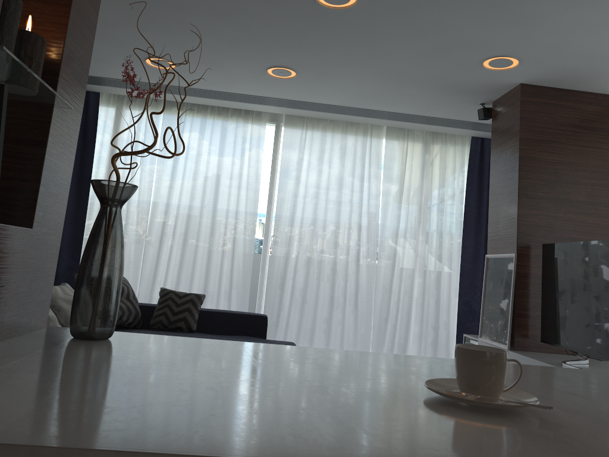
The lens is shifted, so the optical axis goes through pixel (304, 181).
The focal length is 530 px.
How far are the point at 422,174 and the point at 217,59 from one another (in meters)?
2.60

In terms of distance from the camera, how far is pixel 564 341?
3490 mm

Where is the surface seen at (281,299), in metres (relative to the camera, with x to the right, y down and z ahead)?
(-0.23, 1.19, 5.32)

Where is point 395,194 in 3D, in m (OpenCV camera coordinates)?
(0.99, 0.14, 5.67)

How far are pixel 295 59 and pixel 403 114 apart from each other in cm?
156

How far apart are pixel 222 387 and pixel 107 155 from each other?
512cm

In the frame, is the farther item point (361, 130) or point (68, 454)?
point (361, 130)

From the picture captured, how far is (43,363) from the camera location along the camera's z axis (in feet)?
2.80

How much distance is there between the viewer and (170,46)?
13.4 feet

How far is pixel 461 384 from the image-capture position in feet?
2.83

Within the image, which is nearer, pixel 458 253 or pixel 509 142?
pixel 509 142

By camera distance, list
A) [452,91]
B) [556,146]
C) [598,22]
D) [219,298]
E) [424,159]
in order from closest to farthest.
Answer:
[598,22]
[556,146]
[452,91]
[219,298]
[424,159]

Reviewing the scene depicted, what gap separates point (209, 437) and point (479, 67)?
3.82 metres

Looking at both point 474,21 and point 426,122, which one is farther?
point 426,122

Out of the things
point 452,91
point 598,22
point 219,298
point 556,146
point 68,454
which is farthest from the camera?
point 219,298

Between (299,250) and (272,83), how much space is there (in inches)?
70.0

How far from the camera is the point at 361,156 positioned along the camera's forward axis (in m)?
5.66

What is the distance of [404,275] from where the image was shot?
5565mm

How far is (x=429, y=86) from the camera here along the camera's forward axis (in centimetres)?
442

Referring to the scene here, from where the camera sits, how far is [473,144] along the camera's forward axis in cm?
581

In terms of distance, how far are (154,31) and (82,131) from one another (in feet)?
6.81

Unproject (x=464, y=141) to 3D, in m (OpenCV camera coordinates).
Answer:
(1.76, -0.44, 5.80)

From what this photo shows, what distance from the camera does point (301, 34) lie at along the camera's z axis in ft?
12.0
